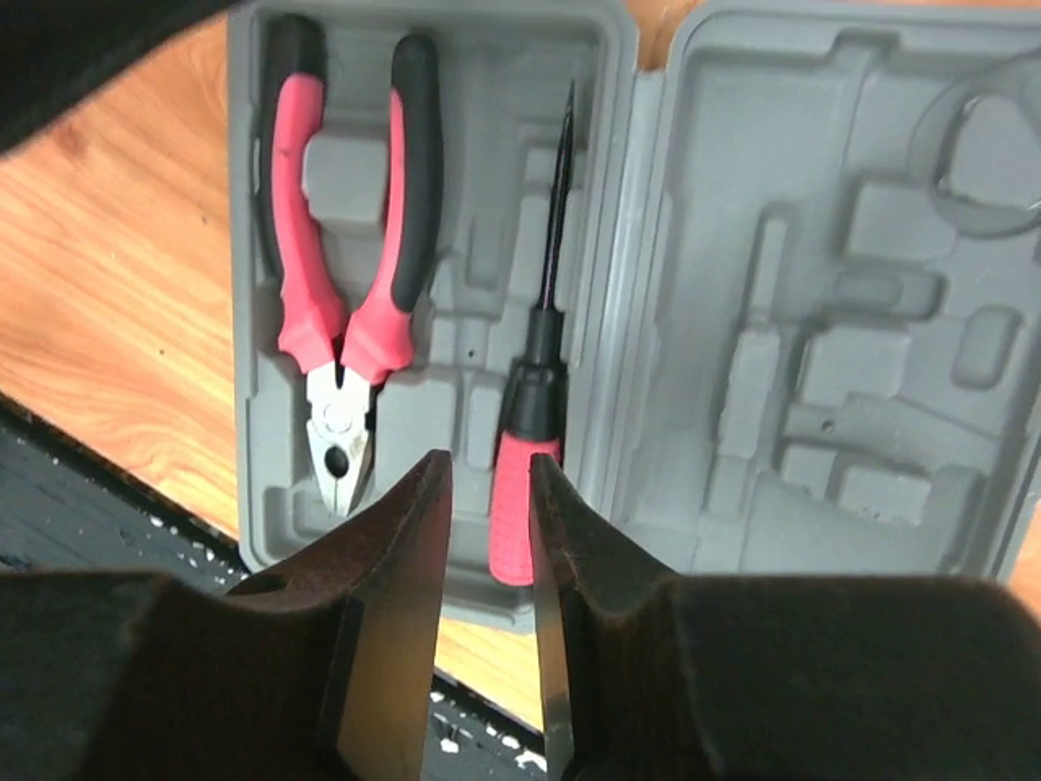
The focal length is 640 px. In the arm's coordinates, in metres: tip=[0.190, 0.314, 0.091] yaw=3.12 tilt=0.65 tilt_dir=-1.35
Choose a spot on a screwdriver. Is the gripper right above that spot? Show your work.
Screwdriver: at (532, 418)
Where the gripper would land: (526, 408)
Offset right in the picture ≈ 0.002 m
Offset up in the picture ≈ -0.003 m
Picture right, in the arm's axes = (cos(yaw), sin(yaw)) = (cos(3.12), sin(3.12)) = (-1.000, 0.022)
Picture up, in the arm's axes = (-sin(yaw), cos(yaw)) = (-0.022, -1.000)
Move = offset right * picture right + offset up * picture up = 0.002 * (-1.000, 0.022) + (-0.003) * (-0.022, -1.000) = (-0.002, 0.003) m
Goal = tip + move = (0.190, 0.314) + (-0.002, 0.003) = (0.188, 0.317) m
Length of the move = sqrt((-0.002)^2 + 0.003^2) = 0.004 m
Lined up (within 0.02 m)? 0.004 < 0.02, so yes
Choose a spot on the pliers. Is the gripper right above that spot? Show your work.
Pliers: at (345, 381)
Where the gripper would land: (526, 408)
Offset right in the picture ≈ -0.061 m
Offset up in the picture ≈ 0.006 m
Picture right, in the arm's axes = (cos(yaw), sin(yaw)) = (cos(3.12), sin(3.12)) = (-1.000, 0.022)
Picture up, in the arm's axes = (-sin(yaw), cos(yaw)) = (-0.022, -1.000)
Move = offset right * picture right + offset up * picture up = -0.061 * (-1.000, 0.022) + 0.006 * (-0.022, -1.000) = (0.061, -0.007) m
Goal = tip + move = (0.190, 0.314) + (0.061, -0.007) = (0.251, 0.307) m
Length of the move = sqrt(0.061^2 + (-0.007)^2) = 0.061 m
Lined up (within 0.02 m)? 0.061 >= 0.02, so no
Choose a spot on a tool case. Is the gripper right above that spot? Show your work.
Tool case: at (801, 288)
Where the gripper would land: (526, 408)
Offset right in the picture ≈ 0.082 m
Offset up in the picture ≈ 0.039 m
Picture right, in the arm's axes = (cos(yaw), sin(yaw)) = (cos(3.12), sin(3.12)) = (-1.000, 0.022)
Picture up, in the arm's axes = (-sin(yaw), cos(yaw)) = (-0.022, -1.000)
Move = offset right * picture right + offset up * picture up = 0.082 * (-1.000, 0.022) + 0.039 * (-0.022, -1.000) = (-0.083, -0.037) m
Goal = tip + move = (0.190, 0.314) + (-0.083, -0.037) = (0.107, 0.277) m
Length of the move = sqrt((-0.083)^2 + (-0.037)^2) = 0.091 m
Lined up (within 0.02 m)? 0.091 >= 0.02, so no
